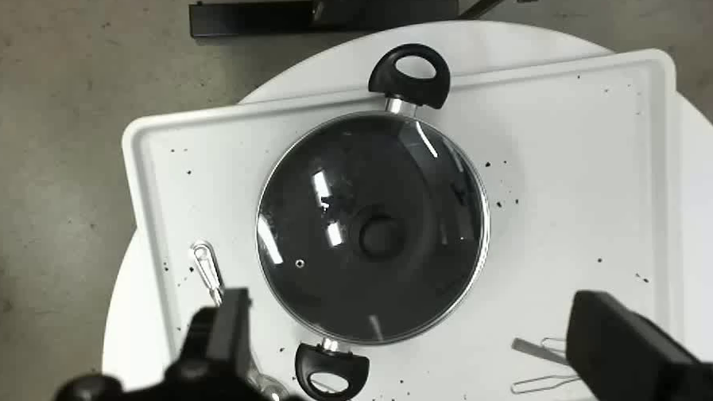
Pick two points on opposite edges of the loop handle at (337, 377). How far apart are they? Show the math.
Physical span ≈ 8.1 cm
Endpoints: (295, 368), (364, 383)
Span in the image = √((364 − 295)² + (383 − 368)²) = 71 px
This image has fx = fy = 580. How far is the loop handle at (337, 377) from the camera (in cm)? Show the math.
Depth = focal length × physical span ÷ span in the image = 580 × 8.1 ÷ 71 = 66.2 cm
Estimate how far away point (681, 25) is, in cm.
147.5
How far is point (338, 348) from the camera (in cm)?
67.3
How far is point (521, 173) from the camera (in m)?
0.72
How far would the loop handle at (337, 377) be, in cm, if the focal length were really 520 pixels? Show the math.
Depth = focal length × physical span ÷ span in the image = 520 × 8.1 ÷ 71 = 59.3 cm
